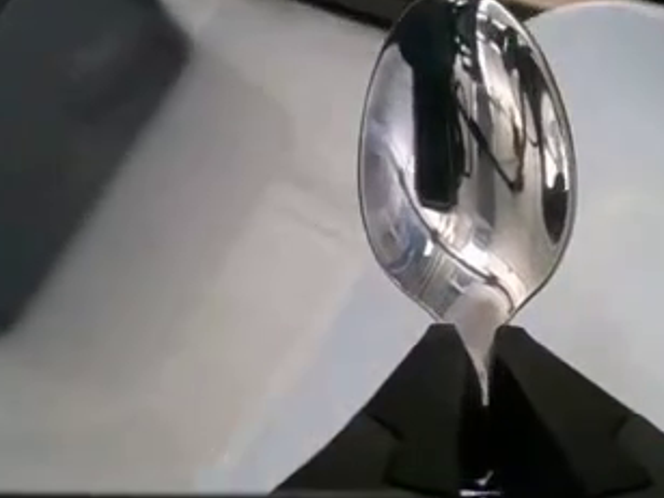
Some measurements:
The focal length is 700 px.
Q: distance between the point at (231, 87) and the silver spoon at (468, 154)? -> 23.7 cm
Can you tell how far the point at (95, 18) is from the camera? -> 30.4 cm
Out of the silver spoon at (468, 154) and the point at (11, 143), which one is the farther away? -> the point at (11, 143)
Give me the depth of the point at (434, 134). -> 11.0 cm
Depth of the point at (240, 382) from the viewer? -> 26.1 cm
